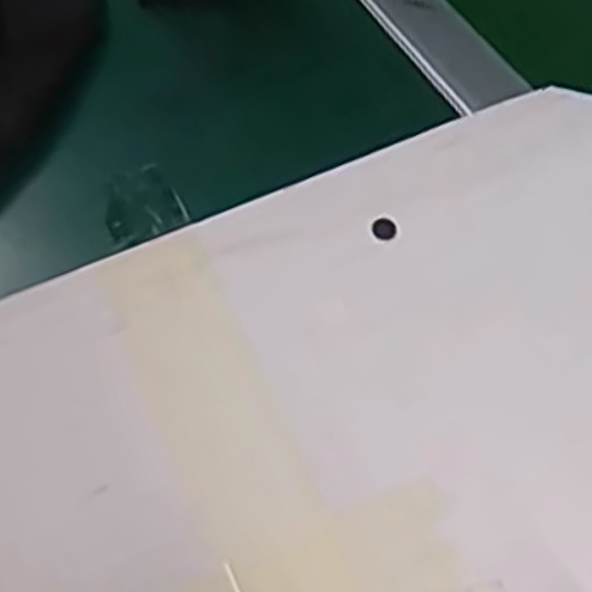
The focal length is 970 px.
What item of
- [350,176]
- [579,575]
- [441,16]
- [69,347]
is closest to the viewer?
[579,575]

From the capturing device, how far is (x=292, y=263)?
406 mm

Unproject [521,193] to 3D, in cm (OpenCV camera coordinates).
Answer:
(9.9, -4.6, 43.2)

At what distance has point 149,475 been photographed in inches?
13.90

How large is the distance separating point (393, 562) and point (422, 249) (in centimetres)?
13.3

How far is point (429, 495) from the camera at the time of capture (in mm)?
349

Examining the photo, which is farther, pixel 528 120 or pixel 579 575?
pixel 528 120

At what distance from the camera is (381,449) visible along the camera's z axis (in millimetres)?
360

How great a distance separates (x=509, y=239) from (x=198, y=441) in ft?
0.521

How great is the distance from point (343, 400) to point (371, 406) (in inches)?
0.40

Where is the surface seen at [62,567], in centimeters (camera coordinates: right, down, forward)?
(-7.9, 9.0, 33.5)

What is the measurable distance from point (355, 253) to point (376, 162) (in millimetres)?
51

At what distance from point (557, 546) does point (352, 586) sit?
71 millimetres

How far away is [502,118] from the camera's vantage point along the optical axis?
45.8 centimetres

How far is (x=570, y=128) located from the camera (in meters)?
0.449

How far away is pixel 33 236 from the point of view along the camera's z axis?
16.16 inches

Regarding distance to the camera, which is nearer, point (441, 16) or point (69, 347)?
point (69, 347)

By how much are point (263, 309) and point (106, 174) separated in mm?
100

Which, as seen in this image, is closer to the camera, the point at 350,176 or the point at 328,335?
the point at 328,335

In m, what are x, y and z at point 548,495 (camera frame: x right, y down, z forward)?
(0.086, 0.067, 0.354)

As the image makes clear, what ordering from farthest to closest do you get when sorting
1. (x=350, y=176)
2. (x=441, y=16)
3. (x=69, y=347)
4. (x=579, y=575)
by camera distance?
1. (x=441, y=16)
2. (x=350, y=176)
3. (x=69, y=347)
4. (x=579, y=575)

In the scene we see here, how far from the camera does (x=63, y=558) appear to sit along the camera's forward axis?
1.104 feet

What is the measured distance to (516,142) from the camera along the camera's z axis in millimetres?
449
